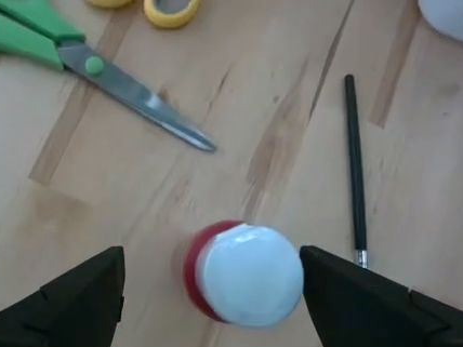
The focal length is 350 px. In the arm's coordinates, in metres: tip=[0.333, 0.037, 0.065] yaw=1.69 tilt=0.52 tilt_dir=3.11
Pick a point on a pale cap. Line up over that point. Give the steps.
Pale cap: at (250, 275)
Spot straight below the gripper: (215, 259)
Gap right in the picture ≈ 0.007 m
Gap up in the picture ≈ -0.004 m
Picture right, in the arm's axes = (cos(yaw), sin(yaw)) = (cos(1.69), sin(1.69)) = (-0.119, 0.993)
Picture up, in the arm's axes = (-sin(yaw), cos(yaw)) = (-0.993, -0.119)
Move = gap right * picture right + gap up * picture up = 0.007 * (-0.119, 0.993) + (-0.004) * (-0.993, -0.119) = (0.003, 0.007) m
Target = tip + move = (0.333, 0.037) + (0.003, 0.007) = (0.336, 0.044) m
Length of the move = sqrt(0.003^2 + 0.007^2) = 0.008 m
Lined up before moving (within 0.02 m)? 0.008 < 0.02, so yes
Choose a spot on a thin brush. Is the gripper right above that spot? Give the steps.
Thin brush: at (355, 162)
Spot straight below the gripper: (215, 259)
Gap right in the picture ≈ 0.097 m
Gap up in the picture ≈ 0.055 m
Picture right, in the arm's axes = (cos(yaw), sin(yaw)) = (cos(1.69), sin(1.69)) = (-0.119, 0.993)
Picture up, in the arm's axes = (-sin(yaw), cos(yaw)) = (-0.993, -0.119)
Move = gap right * picture right + gap up * picture up = 0.097 * (-0.119, 0.993) + 0.055 * (-0.993, -0.119) = (-0.066, 0.090) m
Target = tip + move = (0.333, 0.037) + (-0.066, 0.090) = (0.267, 0.127) m
Length of the move = sqrt((-0.066)^2 + 0.090^2) = 0.112 m
Lined up (within 0.02 m)? 0.112 >= 0.02, so no
